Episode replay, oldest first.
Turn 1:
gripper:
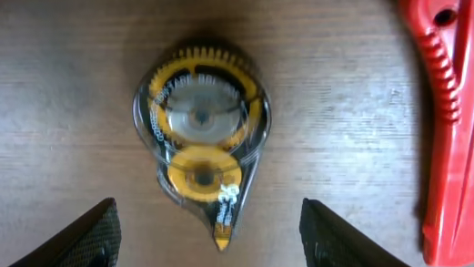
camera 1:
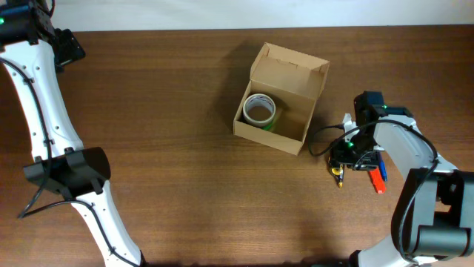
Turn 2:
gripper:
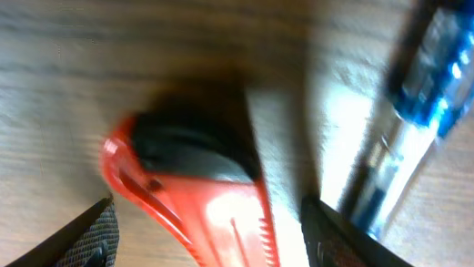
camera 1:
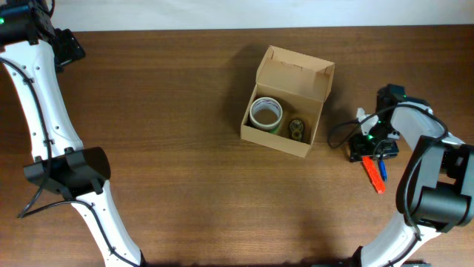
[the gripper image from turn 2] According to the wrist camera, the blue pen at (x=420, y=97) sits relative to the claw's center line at 4.5 centimetres up.
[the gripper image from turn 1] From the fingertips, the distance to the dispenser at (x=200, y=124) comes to 2.9 centimetres.
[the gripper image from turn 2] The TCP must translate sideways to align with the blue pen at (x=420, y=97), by 4.7 centimetres to the right.
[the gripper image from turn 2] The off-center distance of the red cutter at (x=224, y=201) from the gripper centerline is 0.4 centimetres to the right.
